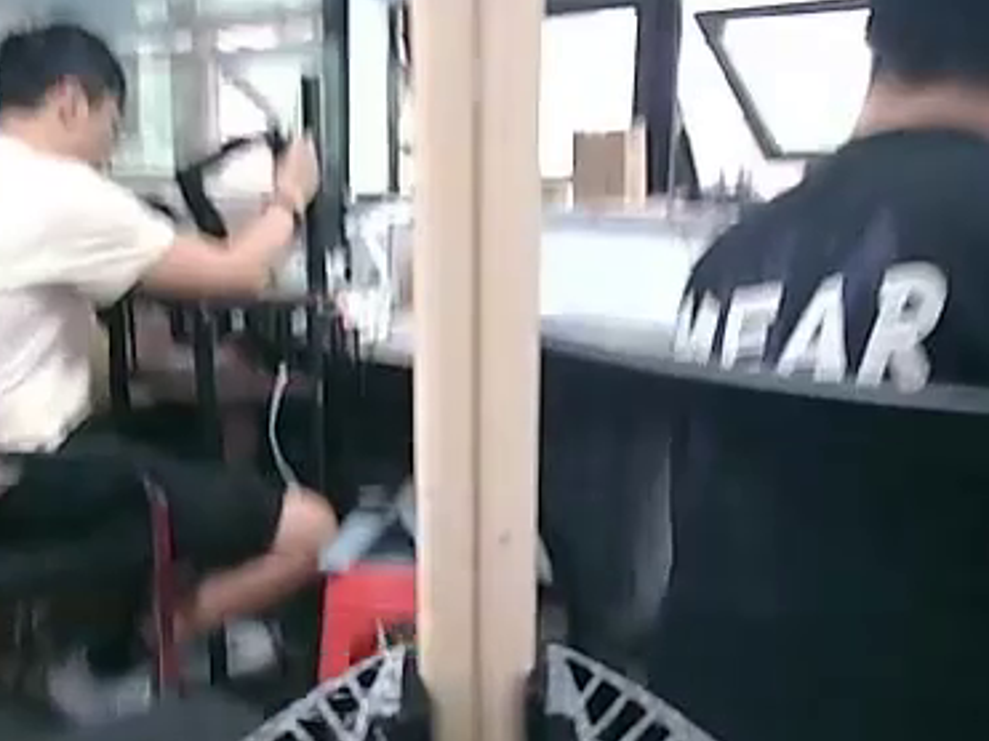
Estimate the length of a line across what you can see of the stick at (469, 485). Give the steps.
Actual span ≈ 1.2 cm
Edges: (419, 485), (537, 485)
Span in the image = 537 − 419 = 118 px
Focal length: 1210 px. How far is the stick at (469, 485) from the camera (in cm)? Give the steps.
Distance = focal length × actual span / span in the image = 1210 × 1.2 / 118 = 12.3 cm
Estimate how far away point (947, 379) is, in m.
0.630
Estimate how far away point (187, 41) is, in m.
2.932
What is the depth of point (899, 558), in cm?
61.4
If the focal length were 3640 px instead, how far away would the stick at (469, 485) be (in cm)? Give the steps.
Distance = focal length × actual span / span in the image = 3640 × 1.2 / 118 = 37.0 cm
